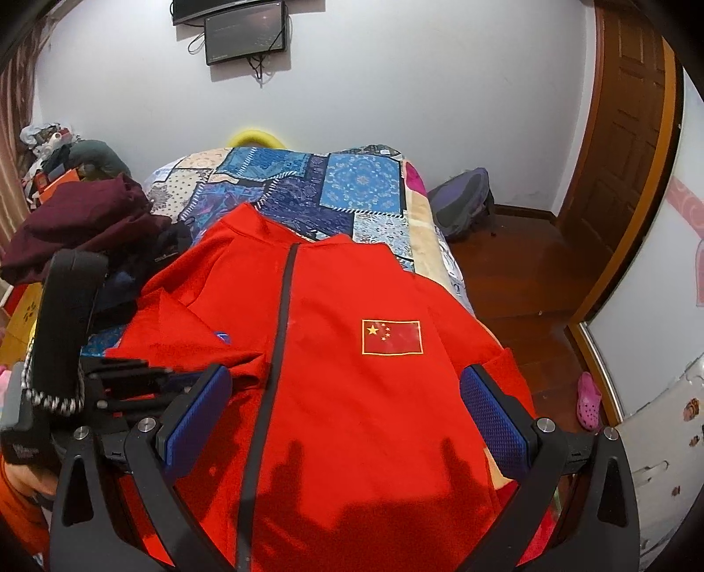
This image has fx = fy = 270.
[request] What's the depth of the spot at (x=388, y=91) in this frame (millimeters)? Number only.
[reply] 1100
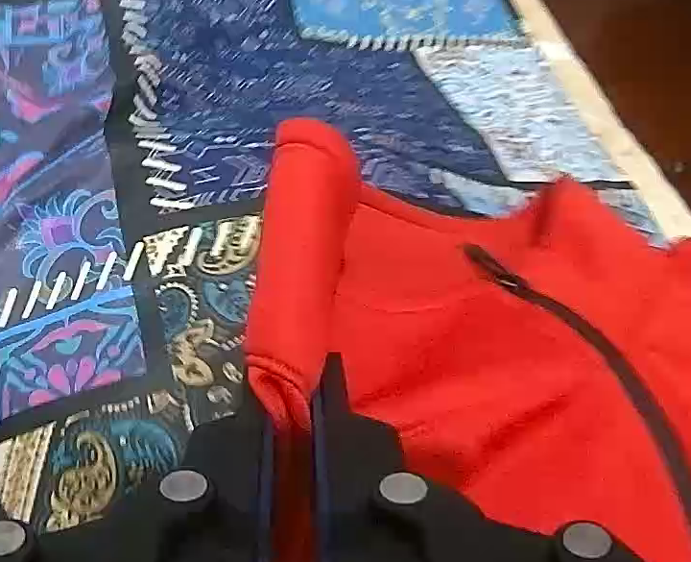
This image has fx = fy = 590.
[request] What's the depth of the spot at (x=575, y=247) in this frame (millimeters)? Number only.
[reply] 220
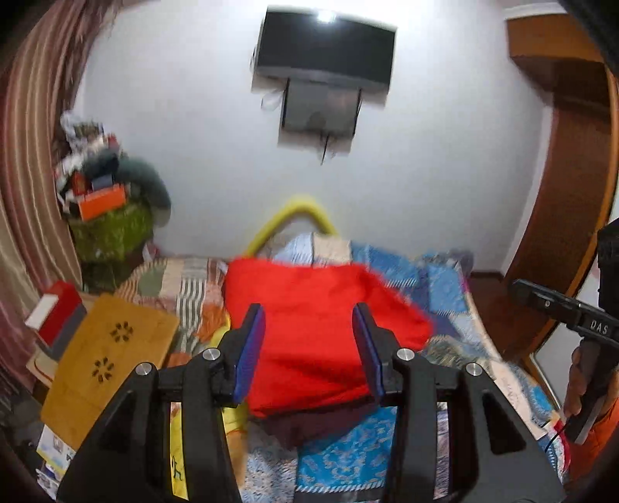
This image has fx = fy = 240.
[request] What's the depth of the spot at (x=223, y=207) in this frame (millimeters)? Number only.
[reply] 1411
